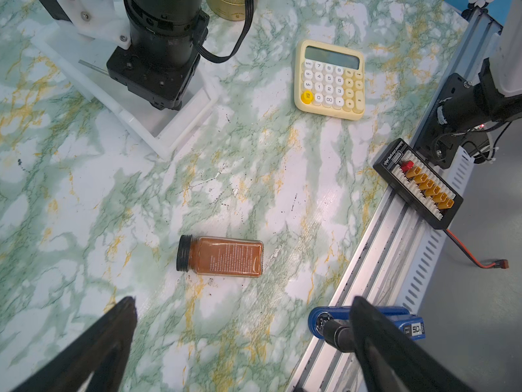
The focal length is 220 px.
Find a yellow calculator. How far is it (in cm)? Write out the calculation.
Location: (329, 85)
Edge pixels: (294, 76), (364, 82)
Span in pixels = √((364 − 294)² + (82 − 76)²) = 70 px
Actual span ≈ 12.3 cm
Distance = focal length × actual span ÷ span in pixels = 220 × 12.3 ÷ 70 = 38.7 cm
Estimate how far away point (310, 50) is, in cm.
37.9
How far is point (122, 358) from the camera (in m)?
0.087
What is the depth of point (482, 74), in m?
0.332
